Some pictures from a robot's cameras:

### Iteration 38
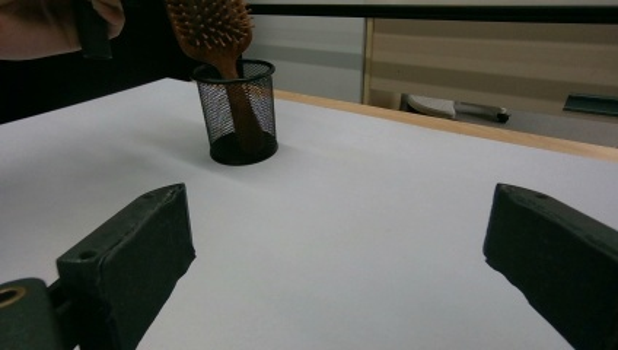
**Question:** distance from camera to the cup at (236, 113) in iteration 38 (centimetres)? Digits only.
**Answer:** 32.8


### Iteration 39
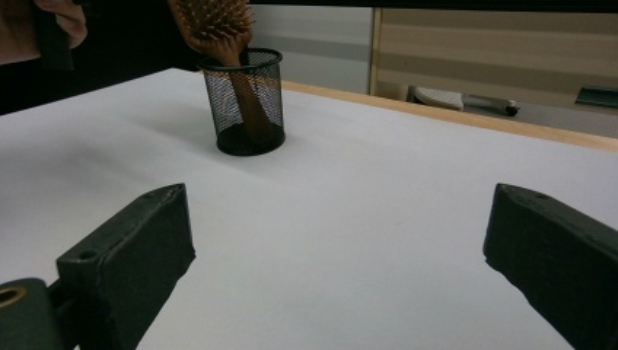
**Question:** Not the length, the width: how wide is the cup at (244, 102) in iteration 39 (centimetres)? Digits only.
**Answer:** 7.5

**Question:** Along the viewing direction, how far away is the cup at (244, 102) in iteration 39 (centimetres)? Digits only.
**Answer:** 32.3

